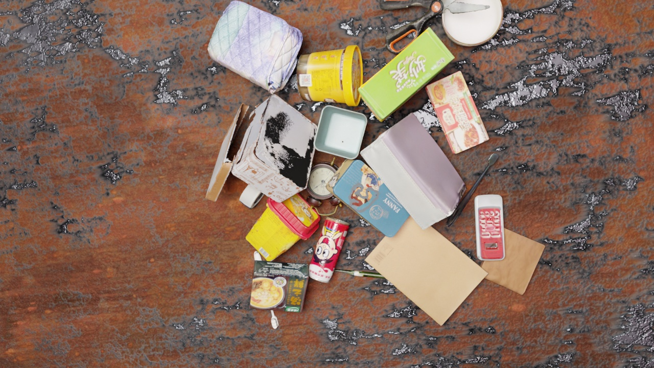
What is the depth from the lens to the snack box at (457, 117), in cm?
96.0
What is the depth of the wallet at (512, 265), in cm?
97.8
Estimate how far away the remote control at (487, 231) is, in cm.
96.7
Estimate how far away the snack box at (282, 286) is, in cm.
99.2
